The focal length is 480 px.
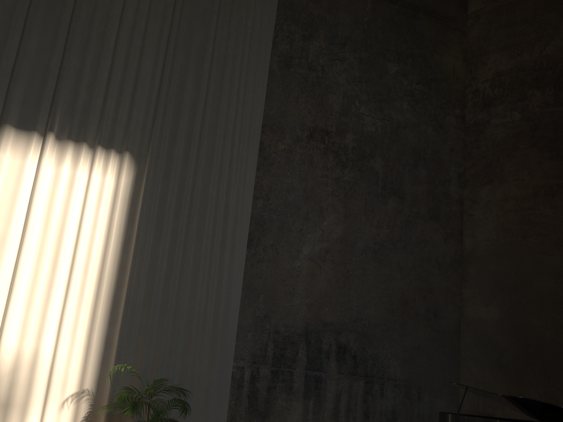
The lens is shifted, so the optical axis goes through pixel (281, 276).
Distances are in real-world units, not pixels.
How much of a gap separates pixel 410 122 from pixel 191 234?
4.65 m

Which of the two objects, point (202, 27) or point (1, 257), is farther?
point (202, 27)

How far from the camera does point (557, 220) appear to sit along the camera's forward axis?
7.98 meters

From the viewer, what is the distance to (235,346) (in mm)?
7142

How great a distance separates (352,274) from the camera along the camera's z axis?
7.93 meters

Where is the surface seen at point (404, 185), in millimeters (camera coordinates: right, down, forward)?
(2177, -1610, 8559)

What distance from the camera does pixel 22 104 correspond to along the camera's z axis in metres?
6.70

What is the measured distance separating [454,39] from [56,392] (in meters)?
9.42

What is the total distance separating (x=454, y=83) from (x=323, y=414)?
6.72 metres

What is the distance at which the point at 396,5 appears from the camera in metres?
9.24

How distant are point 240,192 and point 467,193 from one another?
428 centimetres

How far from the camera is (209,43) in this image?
770cm

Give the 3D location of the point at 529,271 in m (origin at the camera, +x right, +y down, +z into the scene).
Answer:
(4.07, -0.08, 7.94)

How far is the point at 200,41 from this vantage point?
25.2 feet

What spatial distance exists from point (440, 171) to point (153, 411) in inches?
253

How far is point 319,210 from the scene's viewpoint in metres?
7.96

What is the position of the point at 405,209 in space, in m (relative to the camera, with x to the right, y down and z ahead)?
(2.17, -1.17, 8.48)

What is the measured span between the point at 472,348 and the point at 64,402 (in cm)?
632

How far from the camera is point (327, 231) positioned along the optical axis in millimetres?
7938

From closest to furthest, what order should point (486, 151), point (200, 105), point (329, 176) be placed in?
point (200, 105) → point (329, 176) → point (486, 151)

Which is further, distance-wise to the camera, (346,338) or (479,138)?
(479,138)

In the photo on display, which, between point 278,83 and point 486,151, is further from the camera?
point 486,151

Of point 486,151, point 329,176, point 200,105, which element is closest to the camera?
point 200,105
